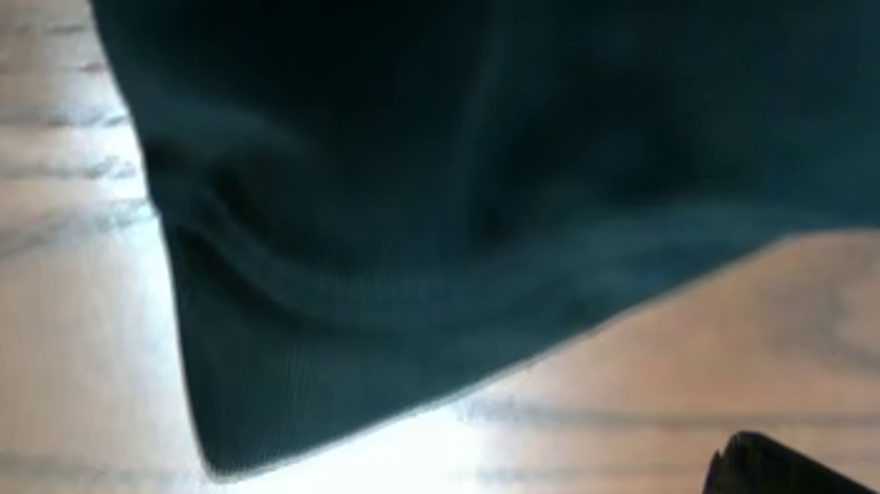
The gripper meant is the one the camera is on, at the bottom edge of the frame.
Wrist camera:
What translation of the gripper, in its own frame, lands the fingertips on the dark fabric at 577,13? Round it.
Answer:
4 cm right, 4 cm up and 6 cm forward
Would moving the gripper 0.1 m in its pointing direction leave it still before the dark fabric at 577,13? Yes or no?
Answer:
no
